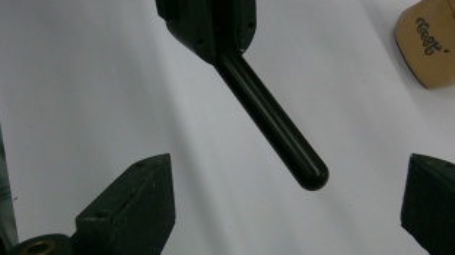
The side of the image the black handle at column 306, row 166 must move toward to reach the tan cup is the right.
the depth move for the tan cup to reach the black handle, relative to the camera, is closer
Along the image's vertical axis, the black handle is displaced from the tan cup in this direction: down.
